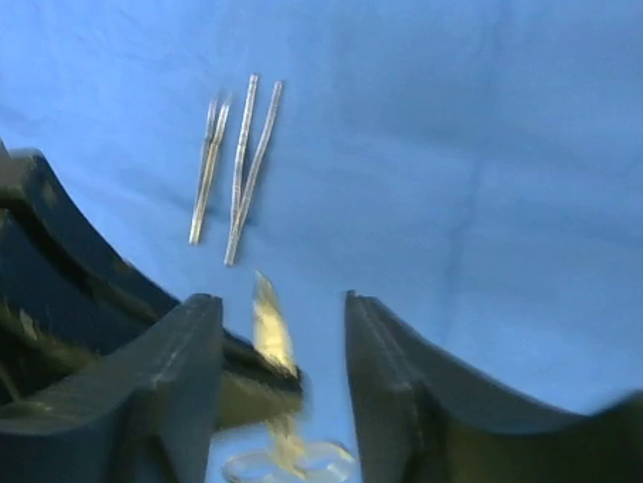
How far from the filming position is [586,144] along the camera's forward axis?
28.9cm

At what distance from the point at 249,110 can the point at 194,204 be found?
91 millimetres

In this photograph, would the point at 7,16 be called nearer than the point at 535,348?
No

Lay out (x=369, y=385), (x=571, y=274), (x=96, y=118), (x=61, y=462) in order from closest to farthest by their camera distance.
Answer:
(x=61, y=462) < (x=369, y=385) < (x=571, y=274) < (x=96, y=118)

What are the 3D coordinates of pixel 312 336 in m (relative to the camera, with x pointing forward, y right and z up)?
(0.403, -0.007, -0.068)

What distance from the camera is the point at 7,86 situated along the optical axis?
50.1cm

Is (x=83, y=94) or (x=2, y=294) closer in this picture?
(x=2, y=294)

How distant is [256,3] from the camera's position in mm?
356

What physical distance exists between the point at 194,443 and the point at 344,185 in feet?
0.883

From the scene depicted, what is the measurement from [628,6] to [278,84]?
198 mm

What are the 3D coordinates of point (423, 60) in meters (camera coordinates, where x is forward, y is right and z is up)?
(0.316, 0.057, 0.102)

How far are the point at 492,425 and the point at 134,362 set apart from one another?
58 millimetres

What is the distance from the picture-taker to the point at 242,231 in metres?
0.409

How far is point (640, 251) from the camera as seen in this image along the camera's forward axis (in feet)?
0.952

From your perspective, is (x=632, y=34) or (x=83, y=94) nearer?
(x=632, y=34)

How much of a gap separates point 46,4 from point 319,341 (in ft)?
1.174

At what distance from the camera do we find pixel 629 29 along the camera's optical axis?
26.8cm

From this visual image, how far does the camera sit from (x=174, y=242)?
1.463 ft

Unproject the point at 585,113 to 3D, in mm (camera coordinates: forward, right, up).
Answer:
(286, 131, 64)

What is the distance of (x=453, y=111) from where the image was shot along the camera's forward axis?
316 millimetres

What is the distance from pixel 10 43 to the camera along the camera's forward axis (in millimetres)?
484

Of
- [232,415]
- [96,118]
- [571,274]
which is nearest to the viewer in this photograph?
[232,415]

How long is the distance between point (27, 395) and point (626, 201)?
278 mm
